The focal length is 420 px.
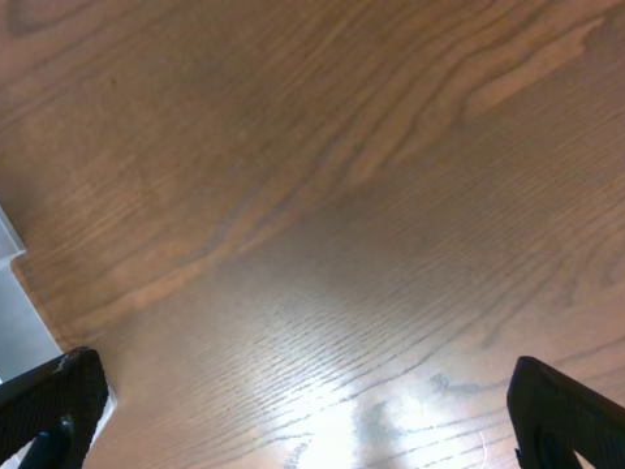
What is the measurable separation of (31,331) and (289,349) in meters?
0.24

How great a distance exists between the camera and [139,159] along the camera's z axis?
35.2 centimetres

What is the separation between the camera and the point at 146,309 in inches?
14.76

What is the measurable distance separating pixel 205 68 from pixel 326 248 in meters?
0.18

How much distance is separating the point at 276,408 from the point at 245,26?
329mm

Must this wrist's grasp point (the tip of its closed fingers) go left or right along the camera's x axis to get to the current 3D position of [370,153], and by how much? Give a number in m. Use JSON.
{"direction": "right", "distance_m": 0.050}

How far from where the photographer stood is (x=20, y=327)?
0.38m

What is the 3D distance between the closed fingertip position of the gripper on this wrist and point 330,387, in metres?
0.30

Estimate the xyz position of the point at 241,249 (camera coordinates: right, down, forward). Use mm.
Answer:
(-61, 13, 362)

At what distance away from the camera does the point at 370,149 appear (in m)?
0.34

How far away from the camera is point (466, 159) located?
342 mm

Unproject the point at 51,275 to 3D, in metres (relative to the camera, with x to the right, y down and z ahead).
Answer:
(-0.236, 0.037, 0.373)

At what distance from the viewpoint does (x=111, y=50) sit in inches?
13.30

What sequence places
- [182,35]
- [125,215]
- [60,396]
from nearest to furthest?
[60,396], [182,35], [125,215]

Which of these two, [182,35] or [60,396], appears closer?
[60,396]

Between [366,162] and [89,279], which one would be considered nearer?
[366,162]

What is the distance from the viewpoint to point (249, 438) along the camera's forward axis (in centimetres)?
39.3

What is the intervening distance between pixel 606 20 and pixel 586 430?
36.2 cm

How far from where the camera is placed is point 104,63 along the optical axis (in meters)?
0.34

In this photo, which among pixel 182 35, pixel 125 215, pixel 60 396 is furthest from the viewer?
pixel 125 215

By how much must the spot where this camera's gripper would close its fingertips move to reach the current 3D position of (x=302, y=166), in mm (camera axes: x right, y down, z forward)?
(-5, -91, 253)

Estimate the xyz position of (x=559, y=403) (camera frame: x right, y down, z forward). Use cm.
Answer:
(4.5, 3.1, 7.8)

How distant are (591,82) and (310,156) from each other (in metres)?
0.23

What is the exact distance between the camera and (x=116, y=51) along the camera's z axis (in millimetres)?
338

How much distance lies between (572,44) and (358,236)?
21.9cm

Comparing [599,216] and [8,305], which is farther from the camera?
[8,305]

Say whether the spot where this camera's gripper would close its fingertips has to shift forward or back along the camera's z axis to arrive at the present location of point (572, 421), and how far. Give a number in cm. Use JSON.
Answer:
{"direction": "back", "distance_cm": 2.0}
